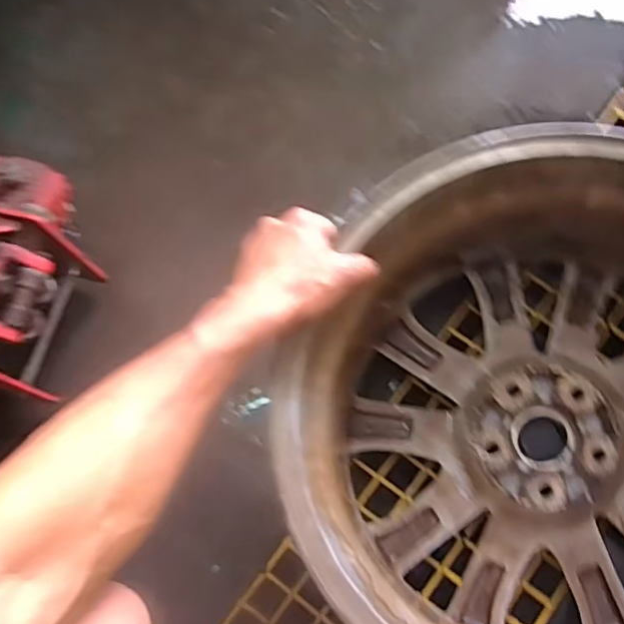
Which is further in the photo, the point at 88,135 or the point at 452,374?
the point at 88,135

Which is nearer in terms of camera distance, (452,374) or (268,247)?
(268,247)

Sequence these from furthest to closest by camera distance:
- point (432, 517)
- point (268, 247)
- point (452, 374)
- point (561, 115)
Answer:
point (561, 115) > point (452, 374) > point (432, 517) > point (268, 247)

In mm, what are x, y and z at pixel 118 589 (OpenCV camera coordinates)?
(-122, 183, 384)

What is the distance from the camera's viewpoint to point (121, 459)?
34.4cm

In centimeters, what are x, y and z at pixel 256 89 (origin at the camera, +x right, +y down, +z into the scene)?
(-5.8, -27.9, 83.9)

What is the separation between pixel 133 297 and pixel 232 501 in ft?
1.007

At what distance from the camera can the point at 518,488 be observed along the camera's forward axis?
0.537 meters

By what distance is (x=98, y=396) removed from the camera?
0.373 meters

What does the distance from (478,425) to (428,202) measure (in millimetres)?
226

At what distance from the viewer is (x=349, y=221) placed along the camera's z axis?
0.516 m

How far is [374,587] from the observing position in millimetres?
428

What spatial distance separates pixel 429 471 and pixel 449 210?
0.892 feet

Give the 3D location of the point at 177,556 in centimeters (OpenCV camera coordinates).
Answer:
(-13.7, 26.3, 61.9)

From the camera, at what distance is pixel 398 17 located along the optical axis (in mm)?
847

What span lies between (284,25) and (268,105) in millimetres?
113

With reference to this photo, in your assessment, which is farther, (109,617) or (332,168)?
(332,168)

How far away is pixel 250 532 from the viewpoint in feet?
2.011

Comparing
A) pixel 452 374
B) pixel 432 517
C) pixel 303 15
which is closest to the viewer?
pixel 432 517

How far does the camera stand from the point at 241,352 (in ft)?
1.360

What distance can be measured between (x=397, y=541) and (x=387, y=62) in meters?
0.622

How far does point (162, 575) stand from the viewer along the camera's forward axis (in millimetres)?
617
